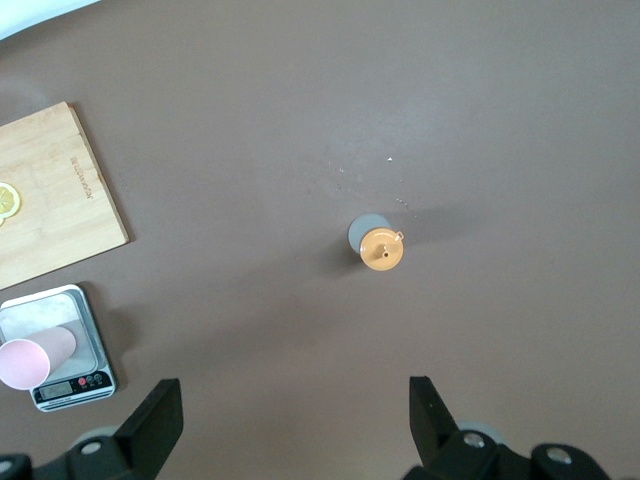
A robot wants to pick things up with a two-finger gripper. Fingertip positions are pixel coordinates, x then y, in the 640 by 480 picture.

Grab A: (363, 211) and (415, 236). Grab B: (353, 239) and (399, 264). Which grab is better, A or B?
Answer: B

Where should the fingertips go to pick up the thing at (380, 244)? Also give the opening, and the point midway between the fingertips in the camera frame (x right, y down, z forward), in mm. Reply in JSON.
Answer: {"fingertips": [[356, 264], [403, 228]], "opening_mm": 75, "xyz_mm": [74, 6, 500]}

